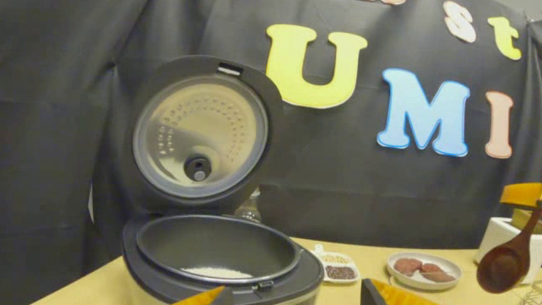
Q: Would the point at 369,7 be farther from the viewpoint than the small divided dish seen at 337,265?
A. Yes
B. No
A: A
